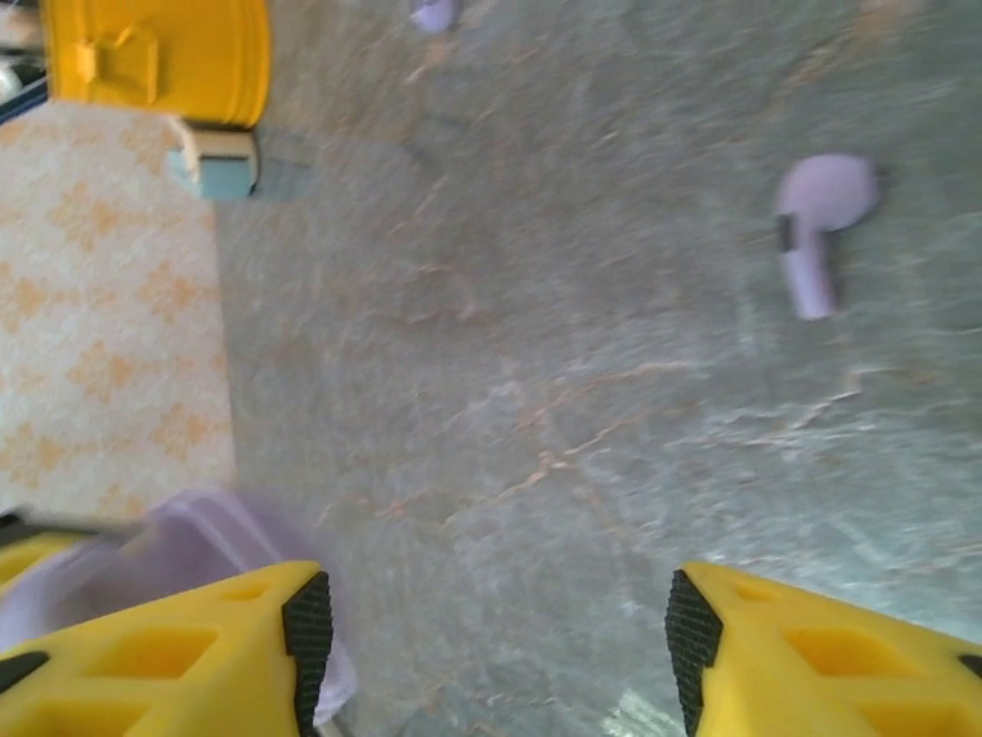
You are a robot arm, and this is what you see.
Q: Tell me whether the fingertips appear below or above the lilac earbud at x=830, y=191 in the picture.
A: The fingertips appear below the lilac earbud at x=830, y=191 in the picture.
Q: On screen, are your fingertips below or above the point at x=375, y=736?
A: The fingertips appear above the point at x=375, y=736 in the image.
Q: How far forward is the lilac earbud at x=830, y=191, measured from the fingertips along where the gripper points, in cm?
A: 5.0 cm from the fingertips.
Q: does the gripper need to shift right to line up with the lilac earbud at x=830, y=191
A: yes
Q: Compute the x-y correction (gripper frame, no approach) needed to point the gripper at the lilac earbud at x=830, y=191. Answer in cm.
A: Shift 6.4 cm right and 5.2 cm up.
